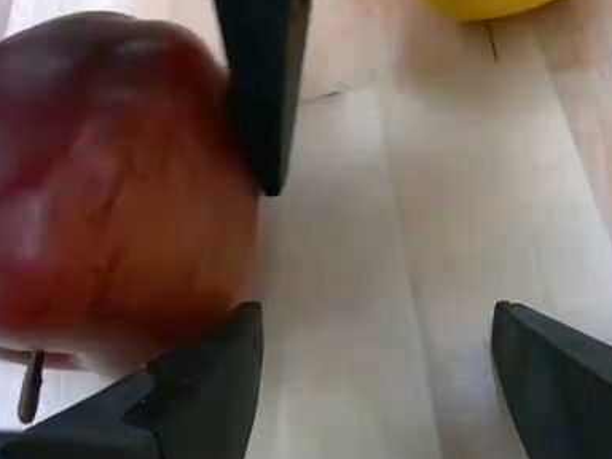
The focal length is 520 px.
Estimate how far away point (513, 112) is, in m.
0.14
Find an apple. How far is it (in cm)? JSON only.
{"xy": [59, 198], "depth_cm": 8.0}
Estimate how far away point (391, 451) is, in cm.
10.9
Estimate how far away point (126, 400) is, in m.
0.07
